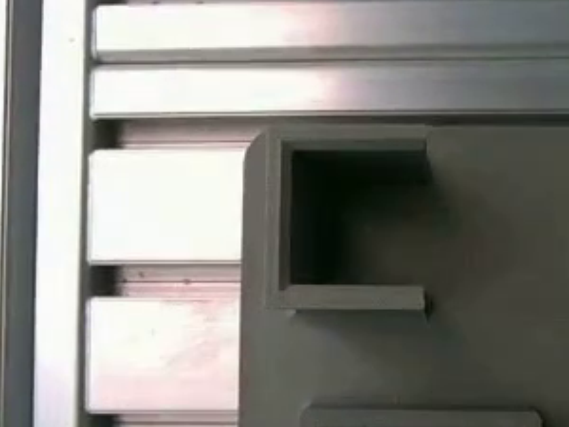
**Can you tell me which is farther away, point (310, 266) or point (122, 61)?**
point (122, 61)

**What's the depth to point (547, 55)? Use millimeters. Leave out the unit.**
197

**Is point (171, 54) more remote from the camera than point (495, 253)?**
Yes.

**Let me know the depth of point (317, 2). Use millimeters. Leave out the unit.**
211

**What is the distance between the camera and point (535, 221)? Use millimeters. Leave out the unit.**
186

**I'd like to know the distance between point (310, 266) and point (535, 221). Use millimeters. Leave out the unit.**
60

